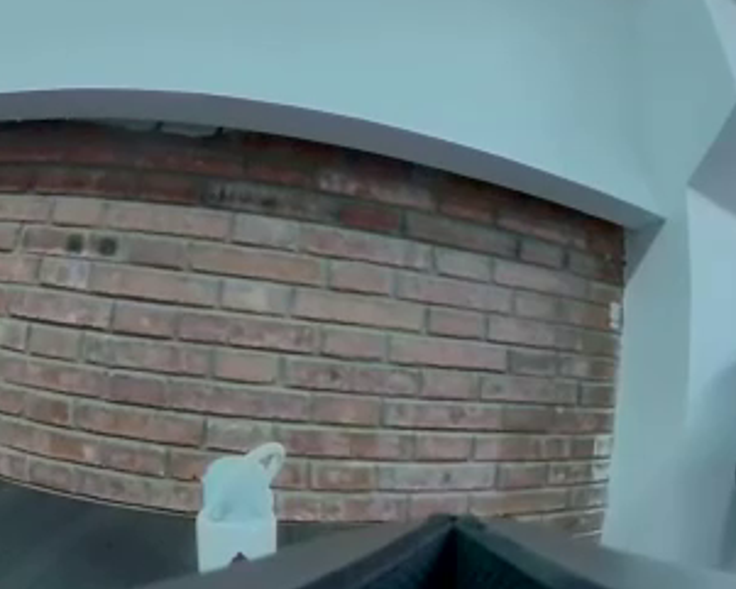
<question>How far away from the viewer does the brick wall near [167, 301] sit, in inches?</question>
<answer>approximately 24.2 inches</answer>
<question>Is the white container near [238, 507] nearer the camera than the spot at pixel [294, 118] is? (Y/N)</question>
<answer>Y</answer>
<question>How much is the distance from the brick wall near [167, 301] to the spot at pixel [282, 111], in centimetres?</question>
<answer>approximately 35.6 centimetres</answer>
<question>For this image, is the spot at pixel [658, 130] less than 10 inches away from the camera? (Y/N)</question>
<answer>N</answer>
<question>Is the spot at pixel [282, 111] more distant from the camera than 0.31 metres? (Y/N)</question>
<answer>Y</answer>
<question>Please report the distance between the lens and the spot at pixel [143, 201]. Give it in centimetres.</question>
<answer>approximately 63.3 centimetres</answer>
